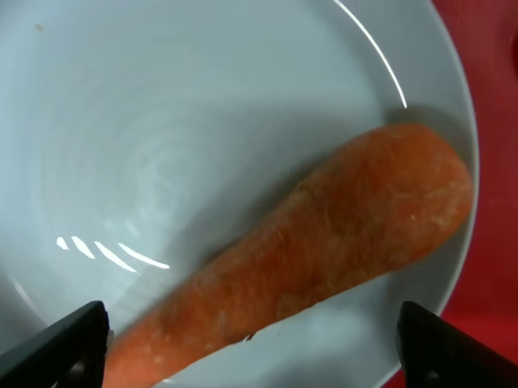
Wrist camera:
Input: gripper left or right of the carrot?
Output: Left.
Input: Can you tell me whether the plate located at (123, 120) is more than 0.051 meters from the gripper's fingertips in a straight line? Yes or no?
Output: Yes.
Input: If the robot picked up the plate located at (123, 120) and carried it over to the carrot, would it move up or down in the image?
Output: Down.
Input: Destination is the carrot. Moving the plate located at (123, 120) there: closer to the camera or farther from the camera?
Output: Closer.
